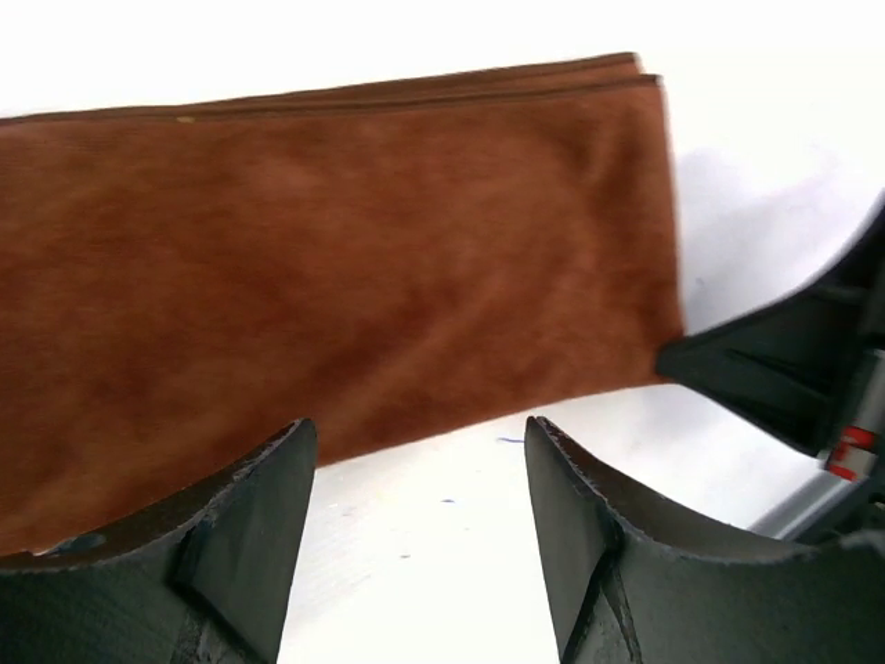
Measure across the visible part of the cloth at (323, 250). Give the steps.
Actual size ≈ 14.8 cm
Endpoints: (307, 92), (346, 458)
Size in the image = √((346 - 307)² + (458 - 92)²) = 368 px
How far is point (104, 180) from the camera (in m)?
0.178
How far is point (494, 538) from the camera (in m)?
0.264
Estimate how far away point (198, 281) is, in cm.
19.3
